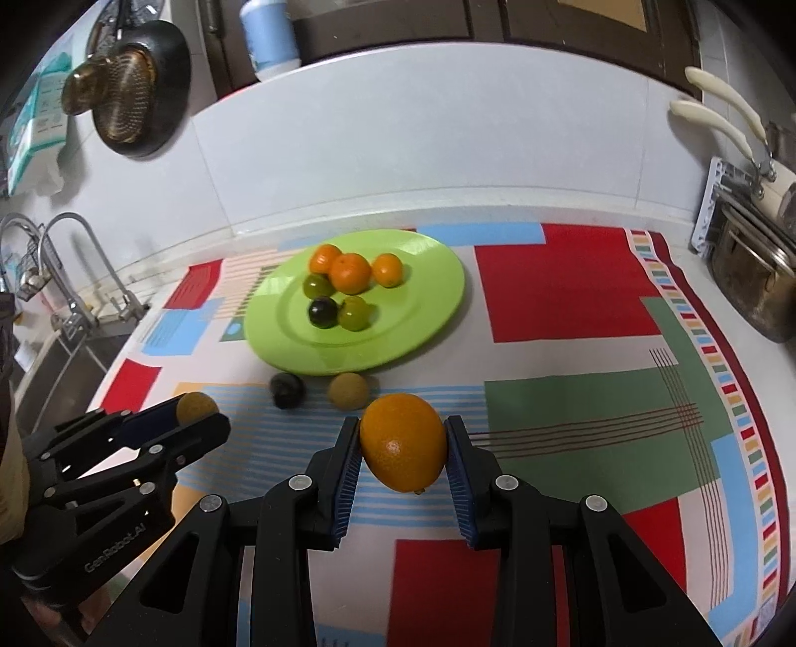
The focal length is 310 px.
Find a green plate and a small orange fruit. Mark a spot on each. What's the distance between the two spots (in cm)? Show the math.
Green plate: pixel (410, 311), depth ≈ 26.5 cm
Small orange fruit: pixel (349, 274), depth ≈ 28.0 cm
Gap in the image plane ≈ 6.7 cm
Depth gap = 28.0 − 26.5 = 1.5 cm
Distance = √(gap in the image plane² + depth gap²) = √(6.7² + 1.5²) = 6.9 cm
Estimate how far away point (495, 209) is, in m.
0.334
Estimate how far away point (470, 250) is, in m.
0.332
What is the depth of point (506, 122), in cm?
26.6
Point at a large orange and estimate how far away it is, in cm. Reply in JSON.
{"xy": [402, 432], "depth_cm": 9.9}
